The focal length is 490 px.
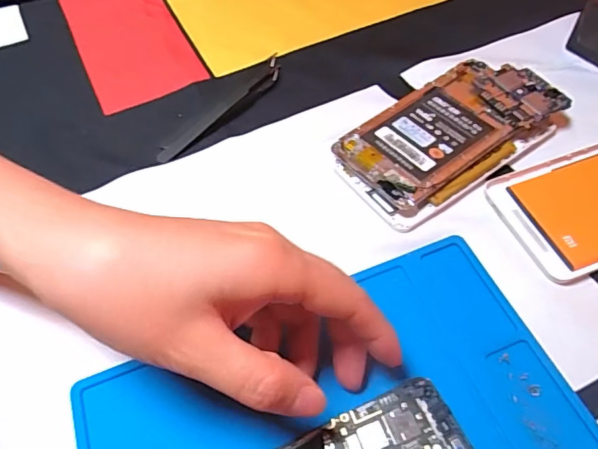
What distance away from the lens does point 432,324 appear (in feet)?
0.866

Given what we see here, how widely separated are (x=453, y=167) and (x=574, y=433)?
0.511 feet

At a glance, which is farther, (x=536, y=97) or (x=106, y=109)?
(x=106, y=109)

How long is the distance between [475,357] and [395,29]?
0.283 metres

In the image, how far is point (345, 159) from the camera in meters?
0.325

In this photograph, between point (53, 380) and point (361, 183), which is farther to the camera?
point (361, 183)

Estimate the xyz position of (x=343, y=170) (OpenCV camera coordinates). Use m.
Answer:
(0.029, -0.035, 0.325)

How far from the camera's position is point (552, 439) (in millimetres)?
227

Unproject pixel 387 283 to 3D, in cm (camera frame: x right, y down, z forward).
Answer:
(5.0, 3.3, 27.7)

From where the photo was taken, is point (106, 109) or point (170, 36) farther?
point (170, 36)

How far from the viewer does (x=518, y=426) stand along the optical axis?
231 millimetres

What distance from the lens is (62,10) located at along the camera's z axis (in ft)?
1.488

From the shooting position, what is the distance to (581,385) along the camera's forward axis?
0.243 metres

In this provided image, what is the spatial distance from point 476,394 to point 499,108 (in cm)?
19.0

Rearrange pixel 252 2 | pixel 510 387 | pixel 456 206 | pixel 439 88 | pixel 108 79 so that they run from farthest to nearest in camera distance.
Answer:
pixel 252 2 > pixel 108 79 > pixel 439 88 > pixel 456 206 > pixel 510 387

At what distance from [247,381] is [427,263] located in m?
0.143

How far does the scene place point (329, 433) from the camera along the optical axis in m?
0.227

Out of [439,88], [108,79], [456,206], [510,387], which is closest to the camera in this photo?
[510,387]

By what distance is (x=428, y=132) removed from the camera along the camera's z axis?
0.328 m

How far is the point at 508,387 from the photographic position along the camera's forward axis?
24.1 centimetres

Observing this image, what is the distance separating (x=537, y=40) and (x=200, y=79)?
10.70 inches

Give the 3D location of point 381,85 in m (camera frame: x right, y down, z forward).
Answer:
(0.063, -0.106, 0.375)

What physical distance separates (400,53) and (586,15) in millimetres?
139
